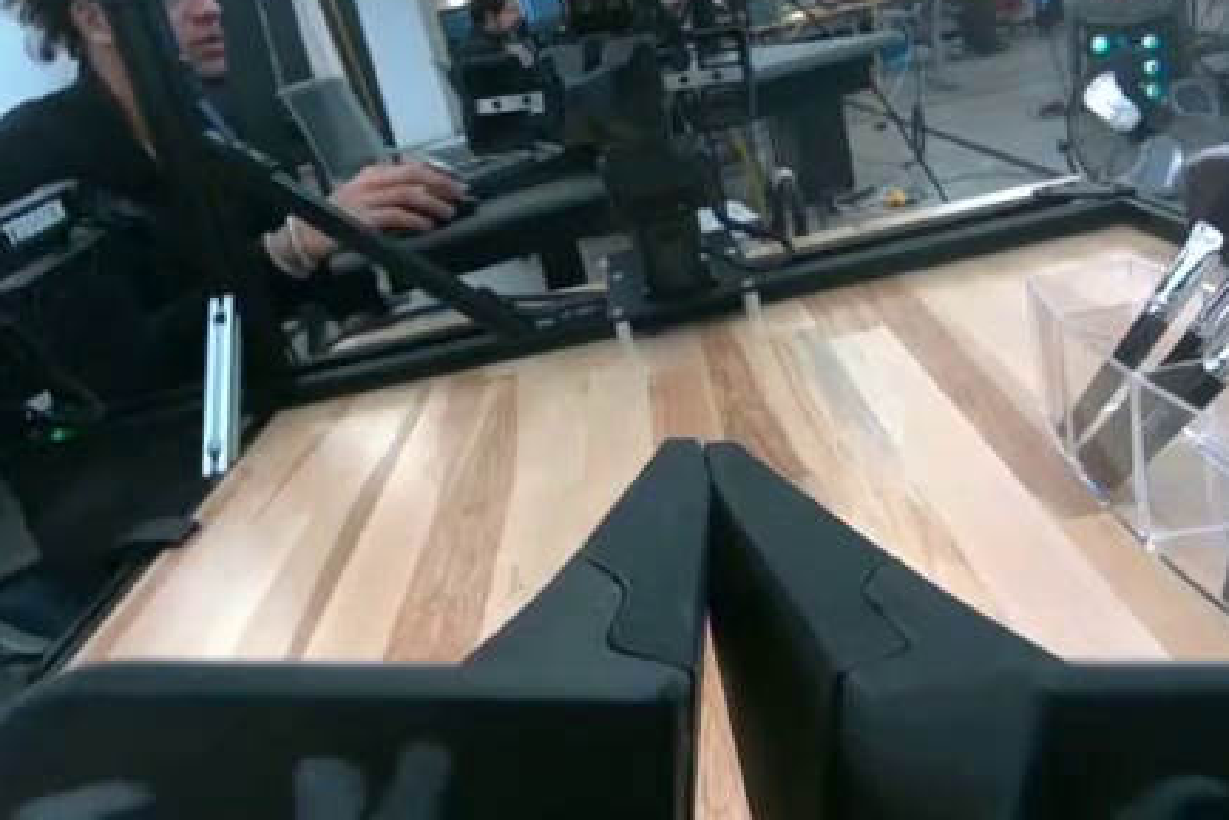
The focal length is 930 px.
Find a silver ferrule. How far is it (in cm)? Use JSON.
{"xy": [1193, 262], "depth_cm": 40.4}
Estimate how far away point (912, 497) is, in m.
0.443
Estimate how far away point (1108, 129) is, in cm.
322.2
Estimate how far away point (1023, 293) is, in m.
0.650
